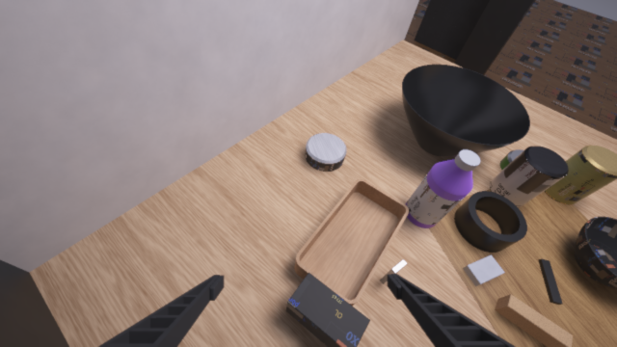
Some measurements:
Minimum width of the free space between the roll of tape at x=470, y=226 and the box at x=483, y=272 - 12 mm
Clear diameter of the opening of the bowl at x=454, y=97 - 250 mm
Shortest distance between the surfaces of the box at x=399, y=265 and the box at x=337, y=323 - 76 mm
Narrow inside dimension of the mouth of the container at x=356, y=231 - 98 mm
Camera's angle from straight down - 38°
